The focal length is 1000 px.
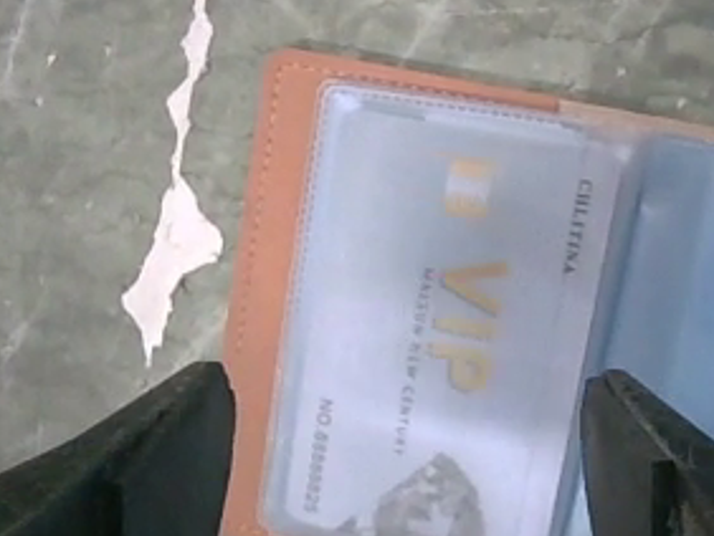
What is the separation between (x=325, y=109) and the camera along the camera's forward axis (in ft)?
0.638

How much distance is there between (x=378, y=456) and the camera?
0.202 metres

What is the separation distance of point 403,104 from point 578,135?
0.111 feet

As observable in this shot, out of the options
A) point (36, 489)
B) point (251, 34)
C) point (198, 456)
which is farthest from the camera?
point (251, 34)

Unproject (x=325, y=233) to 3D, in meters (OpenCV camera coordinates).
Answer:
(-0.006, -0.007, 0.197)

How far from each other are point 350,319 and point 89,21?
0.275 ft

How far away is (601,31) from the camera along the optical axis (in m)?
0.186

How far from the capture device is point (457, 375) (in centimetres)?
19.5

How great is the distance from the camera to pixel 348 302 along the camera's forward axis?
19.8 cm

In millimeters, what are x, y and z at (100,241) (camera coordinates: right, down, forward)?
(-55, -6, 221)

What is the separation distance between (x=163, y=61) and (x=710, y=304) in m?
0.120

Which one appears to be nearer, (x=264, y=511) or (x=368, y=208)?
(x=368, y=208)

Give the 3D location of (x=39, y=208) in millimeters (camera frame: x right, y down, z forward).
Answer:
(-69, -13, 224)

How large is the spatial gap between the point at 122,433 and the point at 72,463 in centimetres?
1.0

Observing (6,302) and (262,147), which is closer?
(262,147)

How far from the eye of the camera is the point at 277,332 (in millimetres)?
210

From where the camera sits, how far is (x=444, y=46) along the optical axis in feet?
0.638

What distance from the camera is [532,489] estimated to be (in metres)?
0.194

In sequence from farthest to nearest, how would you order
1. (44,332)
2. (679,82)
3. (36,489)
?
(44,332), (679,82), (36,489)

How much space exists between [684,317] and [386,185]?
6.1 centimetres

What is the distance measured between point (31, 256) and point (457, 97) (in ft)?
0.333

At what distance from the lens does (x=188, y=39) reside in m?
0.209
